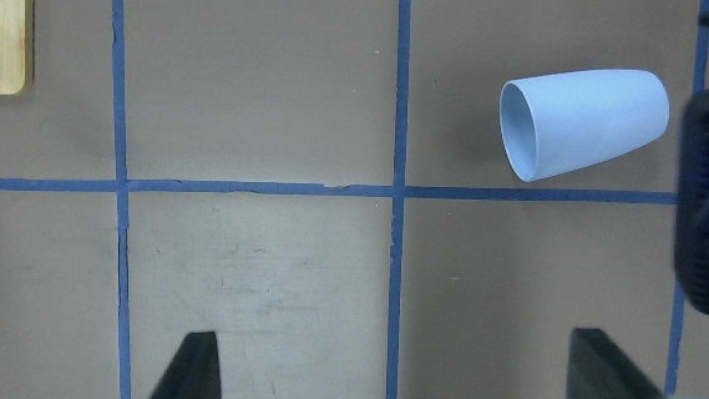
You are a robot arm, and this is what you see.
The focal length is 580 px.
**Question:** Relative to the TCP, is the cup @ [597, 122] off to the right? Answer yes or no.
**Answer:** yes

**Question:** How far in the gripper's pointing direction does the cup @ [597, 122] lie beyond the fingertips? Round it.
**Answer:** approximately 11 in

